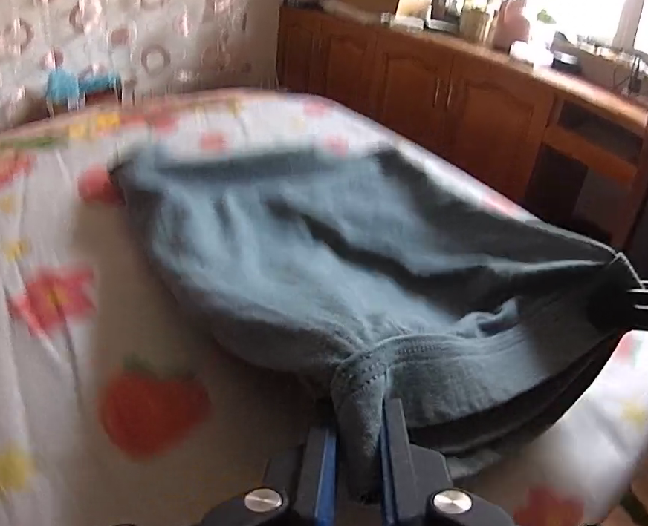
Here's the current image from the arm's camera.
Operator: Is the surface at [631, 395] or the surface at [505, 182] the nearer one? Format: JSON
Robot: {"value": "surface at [631, 395]"}
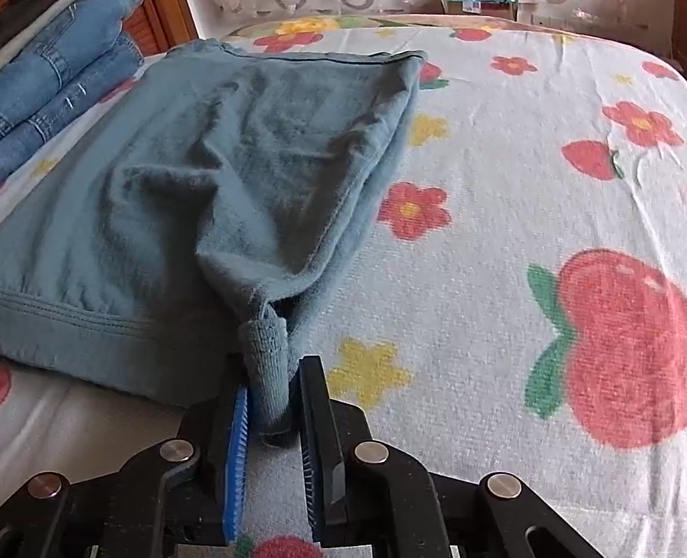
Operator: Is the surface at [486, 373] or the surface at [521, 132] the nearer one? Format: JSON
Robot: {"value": "surface at [486, 373]"}
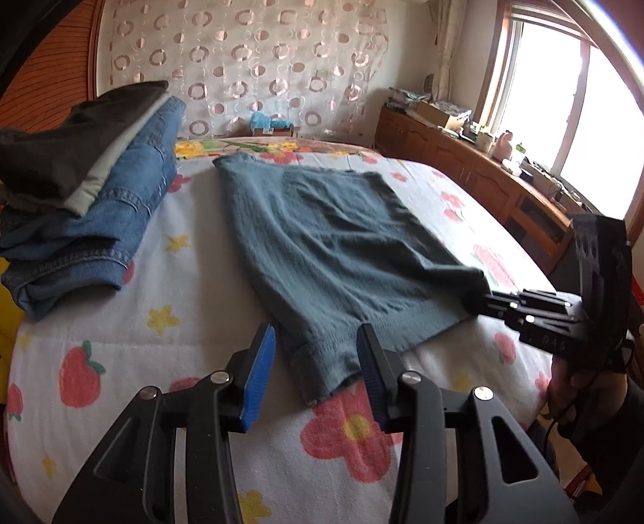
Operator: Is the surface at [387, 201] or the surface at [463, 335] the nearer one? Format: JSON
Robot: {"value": "surface at [463, 335]"}
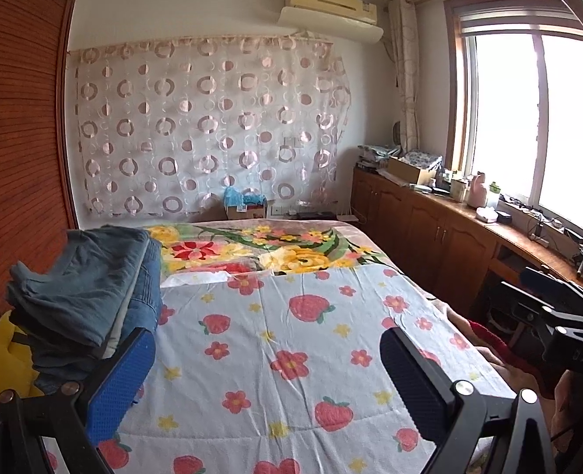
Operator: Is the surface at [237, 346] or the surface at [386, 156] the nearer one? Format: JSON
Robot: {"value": "surface at [237, 346]"}
